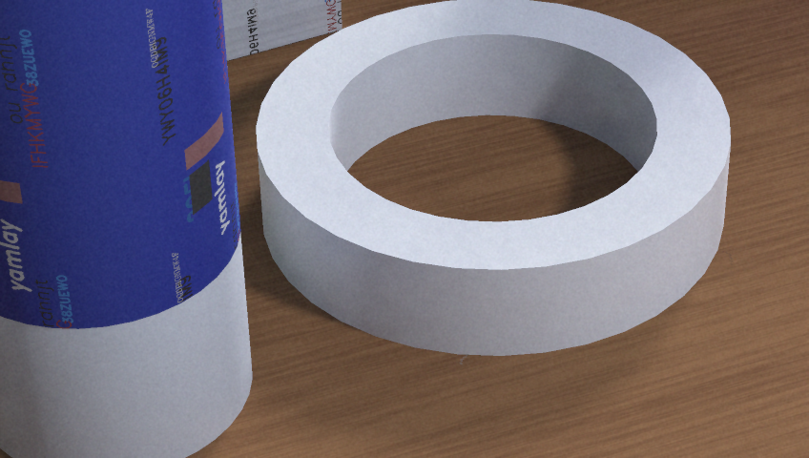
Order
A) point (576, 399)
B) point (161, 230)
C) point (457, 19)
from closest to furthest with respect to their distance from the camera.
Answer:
point (161, 230), point (576, 399), point (457, 19)

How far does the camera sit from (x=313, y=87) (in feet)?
1.70

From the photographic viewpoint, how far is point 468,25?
0.54 meters

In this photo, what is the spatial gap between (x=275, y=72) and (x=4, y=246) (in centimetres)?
16.4

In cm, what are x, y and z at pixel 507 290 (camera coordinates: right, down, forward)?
(2.2, 1.3, 46.5)

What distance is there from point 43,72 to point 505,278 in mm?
120

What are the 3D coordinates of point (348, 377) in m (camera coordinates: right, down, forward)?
(-0.012, 0.032, 0.472)

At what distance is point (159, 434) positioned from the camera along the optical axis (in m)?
0.45

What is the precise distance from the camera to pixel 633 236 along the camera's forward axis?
470 mm

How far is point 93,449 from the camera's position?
17.46 inches

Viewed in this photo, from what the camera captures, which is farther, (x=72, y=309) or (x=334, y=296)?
(x=334, y=296)

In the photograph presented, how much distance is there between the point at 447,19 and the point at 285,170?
7.3cm

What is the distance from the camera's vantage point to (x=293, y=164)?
0.49 meters

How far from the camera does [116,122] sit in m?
0.40

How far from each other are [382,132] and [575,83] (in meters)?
0.05

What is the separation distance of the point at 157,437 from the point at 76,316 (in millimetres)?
37

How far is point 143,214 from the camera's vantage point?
0.41 metres

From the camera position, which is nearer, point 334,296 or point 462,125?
point 334,296

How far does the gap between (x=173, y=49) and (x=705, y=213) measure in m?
0.14

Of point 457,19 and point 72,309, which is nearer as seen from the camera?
point 72,309

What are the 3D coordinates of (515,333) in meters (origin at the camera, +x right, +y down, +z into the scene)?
(0.024, 0.023, 0.473)

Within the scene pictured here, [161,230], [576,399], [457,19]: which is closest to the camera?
[161,230]

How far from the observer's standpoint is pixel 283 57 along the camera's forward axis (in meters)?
0.57
